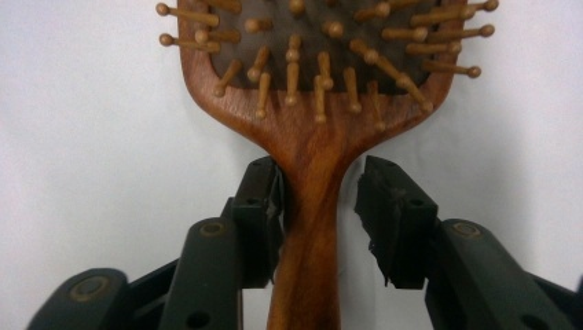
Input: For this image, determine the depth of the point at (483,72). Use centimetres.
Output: In this image, the depth of the point at (483,72) is roughly 10.6 centimetres.
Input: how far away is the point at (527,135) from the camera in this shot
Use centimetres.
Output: The depth of the point at (527,135) is 11.2 centimetres.
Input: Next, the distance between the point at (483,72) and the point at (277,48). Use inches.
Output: distance from the point at (483,72) to the point at (277,48) is roughly 3.2 inches
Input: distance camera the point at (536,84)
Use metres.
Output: The point at (536,84) has a depth from the camera of 0.108 metres.
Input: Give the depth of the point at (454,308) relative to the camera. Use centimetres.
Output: The point at (454,308) is at a depth of 6.0 centimetres.
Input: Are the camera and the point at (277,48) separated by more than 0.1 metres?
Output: No.
